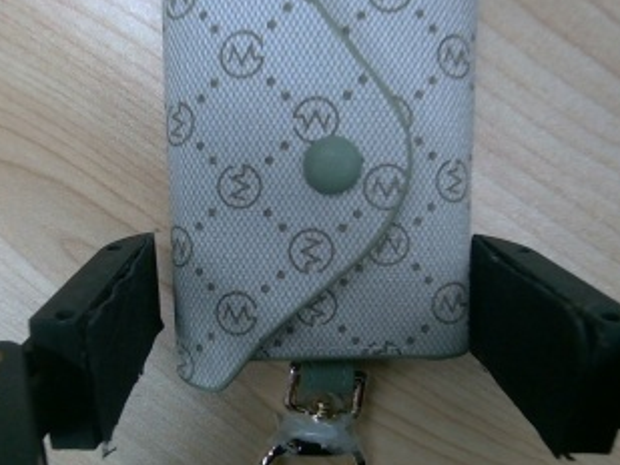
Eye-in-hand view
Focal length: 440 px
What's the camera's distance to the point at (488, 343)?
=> I'd say 8.2 cm.
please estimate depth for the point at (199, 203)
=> Roughly 8.2 cm from the viewpoint.
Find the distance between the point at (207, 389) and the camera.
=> Looks like 8.6 cm.
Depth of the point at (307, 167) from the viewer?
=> 8.0 cm from the camera.
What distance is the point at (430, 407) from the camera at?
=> Approximately 11.2 cm.
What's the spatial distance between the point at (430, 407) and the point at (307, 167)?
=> Looks like 7.1 cm.
